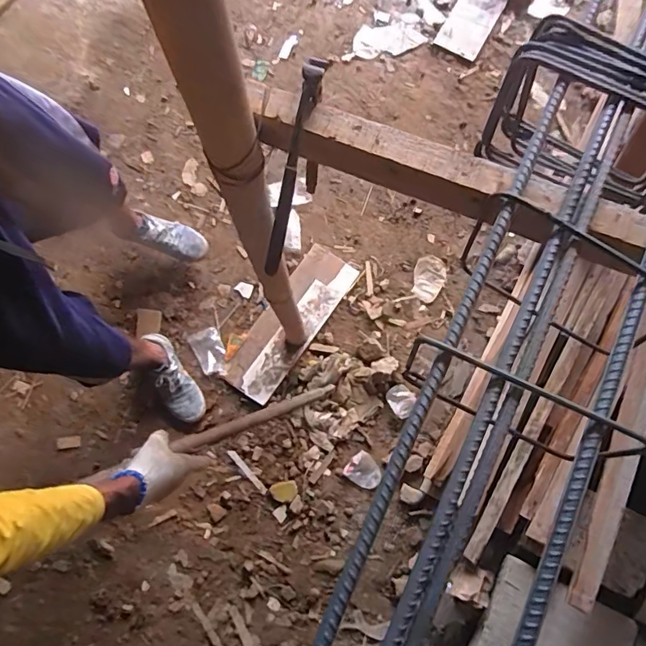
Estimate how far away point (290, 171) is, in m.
0.501
